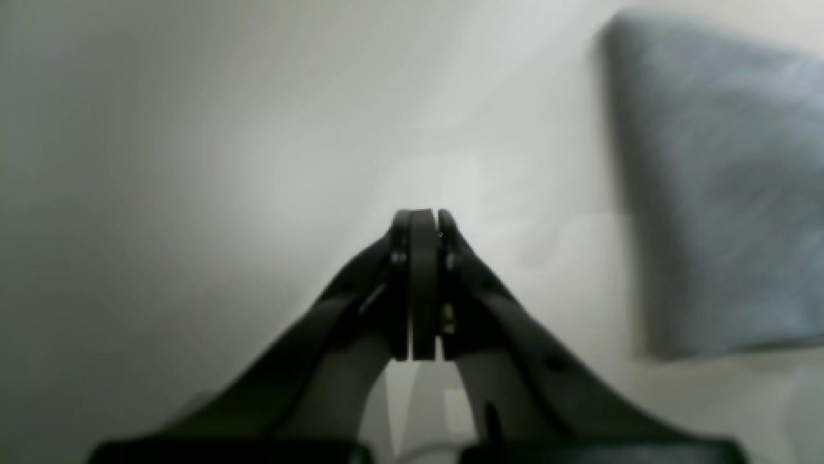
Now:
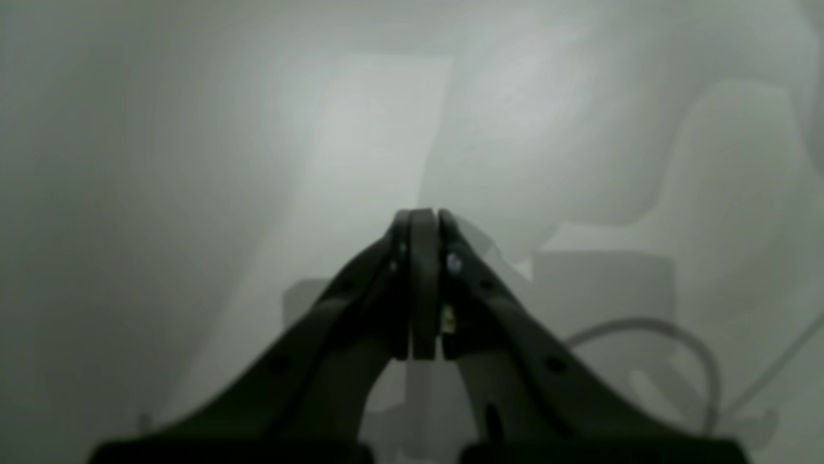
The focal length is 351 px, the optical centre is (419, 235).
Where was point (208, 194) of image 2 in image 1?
[213, 233]
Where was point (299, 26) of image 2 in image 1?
[314, 145]
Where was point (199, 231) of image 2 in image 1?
[195, 258]
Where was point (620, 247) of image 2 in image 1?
hidden
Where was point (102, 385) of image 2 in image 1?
[42, 377]
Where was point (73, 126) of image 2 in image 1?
[122, 164]
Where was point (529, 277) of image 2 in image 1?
hidden
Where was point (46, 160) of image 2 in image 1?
[86, 181]
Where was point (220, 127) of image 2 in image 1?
[240, 191]
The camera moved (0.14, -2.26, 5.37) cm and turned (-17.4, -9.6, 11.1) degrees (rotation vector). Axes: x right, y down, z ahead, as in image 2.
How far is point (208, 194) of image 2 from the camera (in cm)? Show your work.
In image 1: (213, 233)
Lens distortion: small
With the camera's turn undone = (213, 233) rotated by (17.4, 9.6, -11.1) degrees = (274, 161)
Disparity in x = 274 - 208 = 66 px
Pixels from centre = 274 - 419 = -145 px
Depth = (focal length * move right - pixels from centre * move ahead) / disparity = (351 * 0.14 - (-145) * 5.37) / 66 = (49.14 - (-778.65)) / 66 = 827.79 / 66 = 12.5 cm
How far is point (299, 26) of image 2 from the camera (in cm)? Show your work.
In image 1: (314, 145)
Lens distortion: small
With the camera's turn undone = (314, 145) rotated by (17.4, 9.6, -11.1) degrees = (339, 44)
Disparity in x = 339 - 299 = 40 px
Pixels from centre = 339 - 419 = -80 px
Depth = (focal length * move right - pixels from centre * move ahead) / disparity = (351 * 0.14 - (-80) * 5.37) / 40 = (49.14 - (-429.6)) / 40 = 478.74 / 40 = 12.0 cm
